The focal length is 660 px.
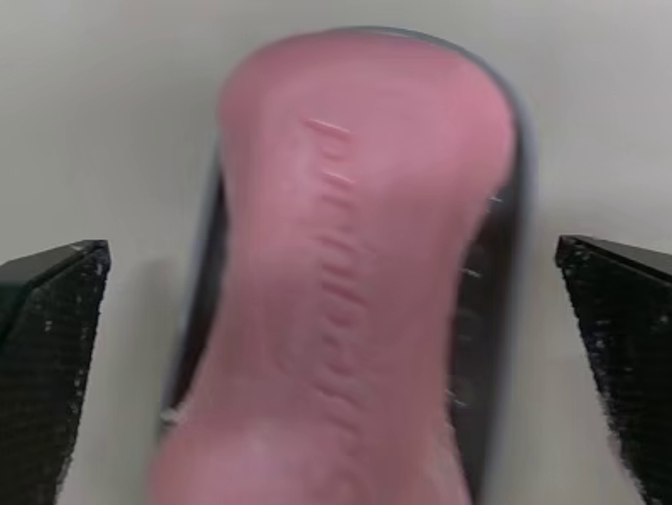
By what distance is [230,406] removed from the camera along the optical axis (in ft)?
0.282

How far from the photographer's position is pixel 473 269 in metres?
0.108

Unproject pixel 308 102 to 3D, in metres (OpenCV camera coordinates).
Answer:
(-0.004, -0.022, 0.094)

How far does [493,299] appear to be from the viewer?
10.7 cm

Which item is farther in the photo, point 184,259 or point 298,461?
point 184,259

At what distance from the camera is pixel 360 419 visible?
0.083 metres

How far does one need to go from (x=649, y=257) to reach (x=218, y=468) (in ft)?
0.200

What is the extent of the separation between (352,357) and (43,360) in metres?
0.037

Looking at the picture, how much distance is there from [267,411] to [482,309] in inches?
1.59

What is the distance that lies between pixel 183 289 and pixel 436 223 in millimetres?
46

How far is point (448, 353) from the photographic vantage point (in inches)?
3.79

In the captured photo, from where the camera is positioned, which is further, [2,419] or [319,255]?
[319,255]

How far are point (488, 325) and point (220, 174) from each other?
0.172ft

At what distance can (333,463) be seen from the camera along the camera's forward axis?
0.268 ft

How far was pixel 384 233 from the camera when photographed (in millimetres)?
90

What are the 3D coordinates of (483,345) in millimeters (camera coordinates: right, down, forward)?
(23, 14, 105)

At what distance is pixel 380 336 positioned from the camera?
86 mm

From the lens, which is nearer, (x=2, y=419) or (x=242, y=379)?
(x=2, y=419)

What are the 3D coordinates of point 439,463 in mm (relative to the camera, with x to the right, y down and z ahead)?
(13, 28, 89)

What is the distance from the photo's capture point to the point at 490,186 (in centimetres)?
9.8
